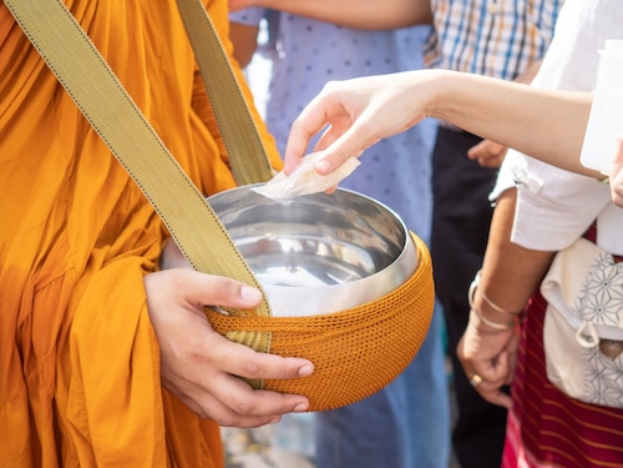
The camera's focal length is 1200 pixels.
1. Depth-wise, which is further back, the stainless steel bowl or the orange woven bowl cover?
The stainless steel bowl.
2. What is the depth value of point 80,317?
100.1 cm.
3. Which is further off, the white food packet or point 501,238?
Point 501,238.
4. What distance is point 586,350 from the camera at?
109.9 cm.
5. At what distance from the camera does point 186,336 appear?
99.8 cm.
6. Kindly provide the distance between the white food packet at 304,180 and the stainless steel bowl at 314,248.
15.0 cm.
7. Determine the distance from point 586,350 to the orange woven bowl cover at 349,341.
25.5 cm.
